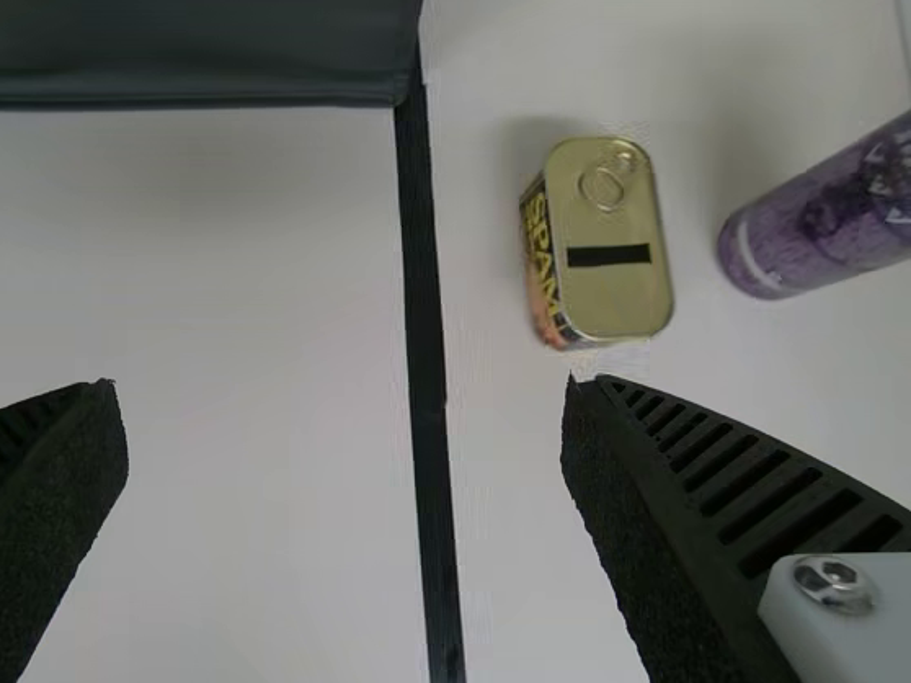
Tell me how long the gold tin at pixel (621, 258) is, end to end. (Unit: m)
around 0.101 m
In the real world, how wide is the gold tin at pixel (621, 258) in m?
around 0.065 m
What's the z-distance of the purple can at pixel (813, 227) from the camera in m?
around 0.294 m
